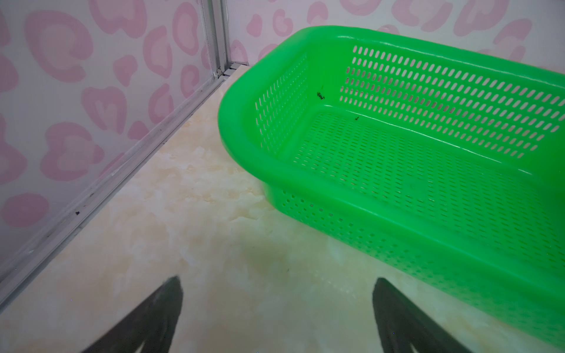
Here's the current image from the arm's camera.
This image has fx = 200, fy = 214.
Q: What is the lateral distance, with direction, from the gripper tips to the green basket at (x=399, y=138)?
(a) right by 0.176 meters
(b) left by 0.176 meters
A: (a)
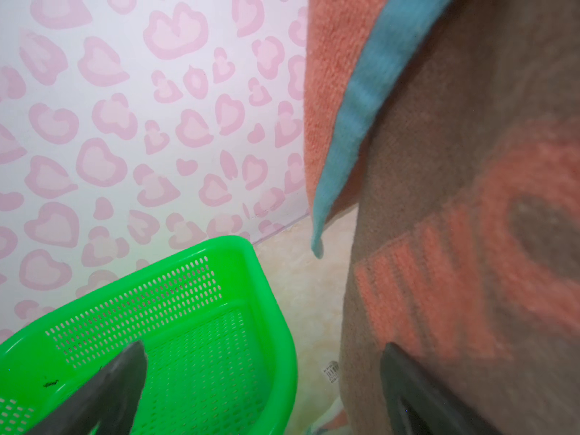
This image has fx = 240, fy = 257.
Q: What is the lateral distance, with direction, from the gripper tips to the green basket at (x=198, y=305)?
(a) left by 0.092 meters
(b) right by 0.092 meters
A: (a)
